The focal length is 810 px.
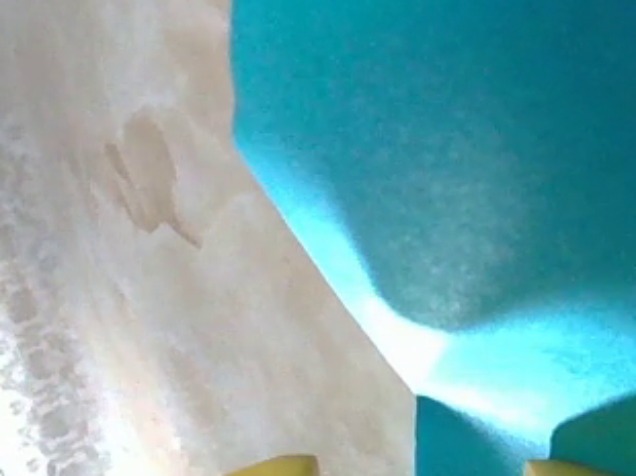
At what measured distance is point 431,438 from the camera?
0.337ft

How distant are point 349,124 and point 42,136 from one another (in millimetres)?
172

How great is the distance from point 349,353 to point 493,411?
0.039m

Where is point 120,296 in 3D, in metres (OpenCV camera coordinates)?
(-0.052, 0.015, 0.226)

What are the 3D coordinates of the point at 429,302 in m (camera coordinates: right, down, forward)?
(0.013, 0.007, 0.093)

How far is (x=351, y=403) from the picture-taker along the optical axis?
0.432ft

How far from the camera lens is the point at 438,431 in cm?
10.1

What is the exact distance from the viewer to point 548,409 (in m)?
0.084

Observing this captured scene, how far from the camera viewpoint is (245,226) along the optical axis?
145mm

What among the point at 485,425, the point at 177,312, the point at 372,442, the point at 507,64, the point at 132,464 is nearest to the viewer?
the point at 507,64

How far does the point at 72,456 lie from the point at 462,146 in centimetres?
33.1

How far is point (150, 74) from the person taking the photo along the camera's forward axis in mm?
159

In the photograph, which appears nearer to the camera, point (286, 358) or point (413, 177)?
point (413, 177)

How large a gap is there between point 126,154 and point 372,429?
0.091 meters

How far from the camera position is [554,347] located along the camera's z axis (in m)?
0.080

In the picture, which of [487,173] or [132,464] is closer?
[487,173]

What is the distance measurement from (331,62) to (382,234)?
0.021 metres

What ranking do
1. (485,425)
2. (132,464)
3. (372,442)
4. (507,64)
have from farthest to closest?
(132,464), (372,442), (485,425), (507,64)

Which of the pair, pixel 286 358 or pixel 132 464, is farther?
pixel 132 464

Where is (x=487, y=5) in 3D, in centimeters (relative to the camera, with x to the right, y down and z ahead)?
(1.5, -2.1, 7.1)

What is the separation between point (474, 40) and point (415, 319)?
36 mm

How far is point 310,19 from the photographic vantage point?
0.094 metres

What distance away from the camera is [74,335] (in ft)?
0.956
